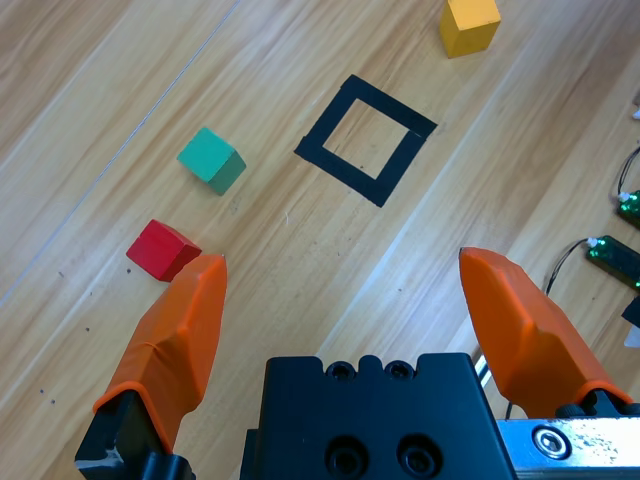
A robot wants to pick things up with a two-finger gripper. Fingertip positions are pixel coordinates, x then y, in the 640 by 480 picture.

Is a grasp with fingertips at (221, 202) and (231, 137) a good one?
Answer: Yes

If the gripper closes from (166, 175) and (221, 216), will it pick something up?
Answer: No

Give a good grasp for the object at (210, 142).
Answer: [[188, 197], [244, 135]]

